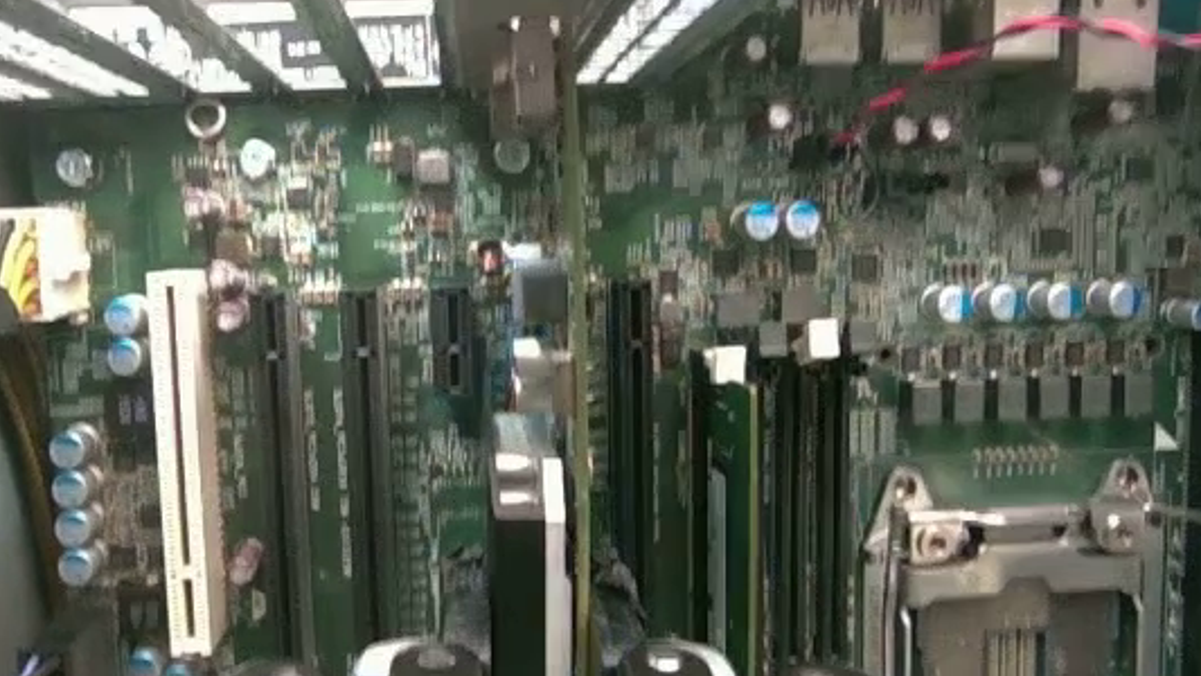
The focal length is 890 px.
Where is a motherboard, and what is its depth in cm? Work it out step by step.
Position in the image: (888, 370)
Opposite edges: (74, 325), (1186, 411)
Size in pixels = sqrt((1186 - 74)^2 + (411 - 325)^2) = 1115 px
Physical size: about 26.8 cm
Distance = focal length * physical size / size in pixels = 890 * 26.8 / 1115 = 21.4 cm
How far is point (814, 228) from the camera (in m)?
0.20
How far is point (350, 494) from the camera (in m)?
0.21
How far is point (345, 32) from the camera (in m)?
0.14
